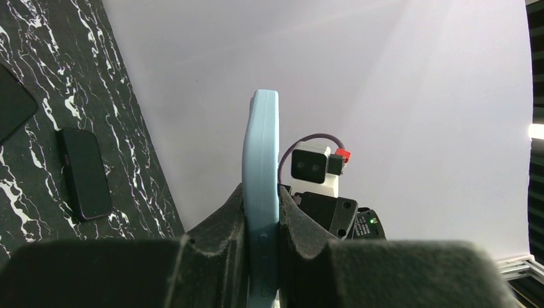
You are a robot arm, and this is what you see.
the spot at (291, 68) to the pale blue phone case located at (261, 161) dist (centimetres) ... 65.6
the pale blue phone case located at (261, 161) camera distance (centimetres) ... 9.8
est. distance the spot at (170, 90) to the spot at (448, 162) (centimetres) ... 76.4
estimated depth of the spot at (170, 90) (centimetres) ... 73.5
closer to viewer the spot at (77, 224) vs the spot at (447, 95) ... spot at (77, 224)
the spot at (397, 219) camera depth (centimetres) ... 78.1
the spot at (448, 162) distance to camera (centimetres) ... 73.5
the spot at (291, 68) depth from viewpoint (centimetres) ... 71.0
